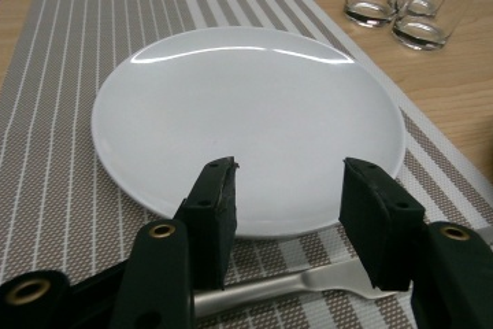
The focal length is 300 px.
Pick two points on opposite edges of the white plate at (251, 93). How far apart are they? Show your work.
Actual size ≈ 24.2 cm
Opposite edges: (92, 132), (404, 132)
Size in the image = 404 - 92 = 312 px
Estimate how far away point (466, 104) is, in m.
0.336
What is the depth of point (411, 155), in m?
0.273
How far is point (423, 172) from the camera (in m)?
0.260
